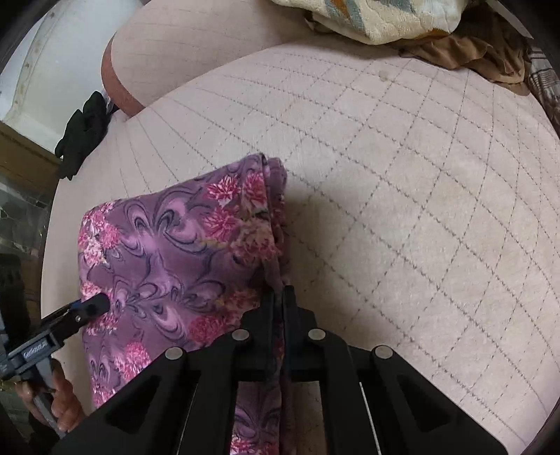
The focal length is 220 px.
The point at x=307, y=170 vs the point at x=250, y=229: is the first one farther from the camera? True or false? true
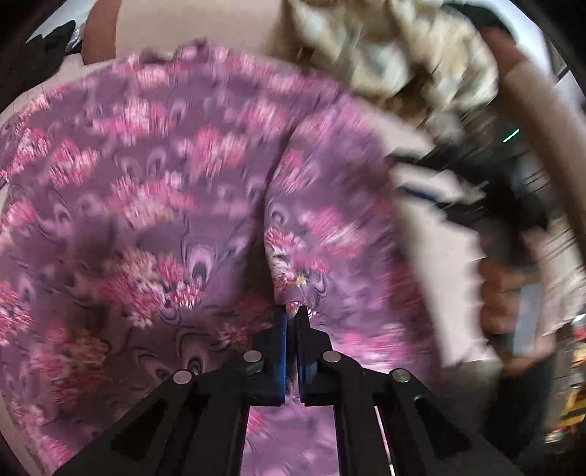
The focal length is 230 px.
The point at x=181, y=319 vs the point at x=420, y=220: is the first one farther from the camera? True or false? false
